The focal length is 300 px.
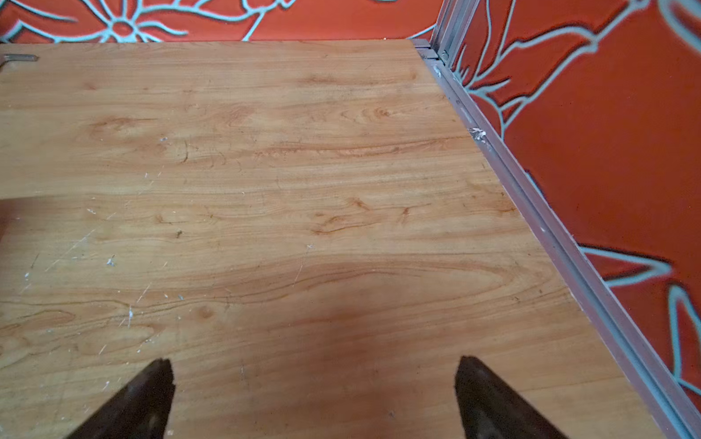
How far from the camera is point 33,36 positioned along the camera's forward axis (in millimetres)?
332

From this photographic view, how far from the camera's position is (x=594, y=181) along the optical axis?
0.987ft

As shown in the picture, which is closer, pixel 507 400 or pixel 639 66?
pixel 507 400

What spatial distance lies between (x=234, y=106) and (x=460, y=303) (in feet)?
0.925

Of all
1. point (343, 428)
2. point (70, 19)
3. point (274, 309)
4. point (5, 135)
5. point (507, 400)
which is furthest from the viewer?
point (70, 19)

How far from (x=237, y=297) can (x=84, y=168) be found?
7.32 inches

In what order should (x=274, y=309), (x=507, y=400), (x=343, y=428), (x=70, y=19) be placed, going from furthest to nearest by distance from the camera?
(x=70, y=19) → (x=274, y=309) → (x=343, y=428) → (x=507, y=400)

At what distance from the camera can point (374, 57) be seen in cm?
41.5

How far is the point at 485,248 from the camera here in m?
0.259

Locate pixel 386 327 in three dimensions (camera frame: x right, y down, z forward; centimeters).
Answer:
(2.2, 6.7, 20.9)

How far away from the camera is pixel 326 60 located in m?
0.394

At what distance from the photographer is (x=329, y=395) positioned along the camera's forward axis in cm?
18.1

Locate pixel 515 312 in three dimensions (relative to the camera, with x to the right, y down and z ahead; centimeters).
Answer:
(11.6, 6.1, 23.2)

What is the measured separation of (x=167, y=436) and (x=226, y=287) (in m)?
0.082

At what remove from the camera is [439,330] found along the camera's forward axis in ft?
0.704

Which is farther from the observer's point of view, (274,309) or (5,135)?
(5,135)

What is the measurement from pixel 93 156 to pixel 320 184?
0.692 feet

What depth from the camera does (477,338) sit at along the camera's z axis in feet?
0.709

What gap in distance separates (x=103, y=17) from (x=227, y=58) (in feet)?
0.549

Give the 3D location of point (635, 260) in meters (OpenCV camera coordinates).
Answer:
(0.230, 0.030, 0.276)

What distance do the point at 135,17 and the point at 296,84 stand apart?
0.776ft

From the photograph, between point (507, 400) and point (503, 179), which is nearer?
point (507, 400)

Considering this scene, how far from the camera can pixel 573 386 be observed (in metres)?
0.210
